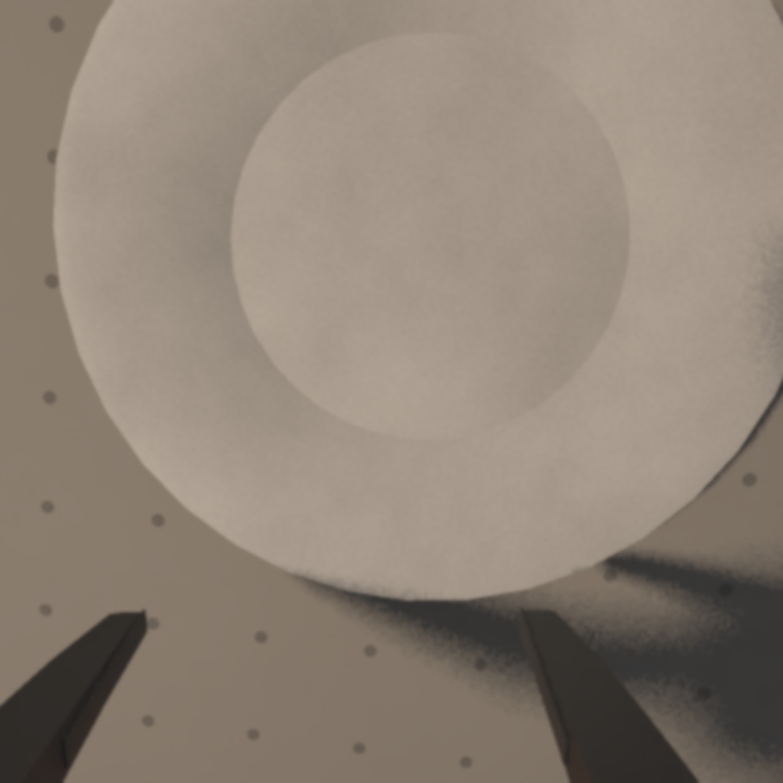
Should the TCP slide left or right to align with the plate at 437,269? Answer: right
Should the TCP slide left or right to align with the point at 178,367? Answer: left
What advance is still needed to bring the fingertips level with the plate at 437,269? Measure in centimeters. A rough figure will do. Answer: 4
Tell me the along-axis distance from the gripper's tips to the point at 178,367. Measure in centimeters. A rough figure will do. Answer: 3
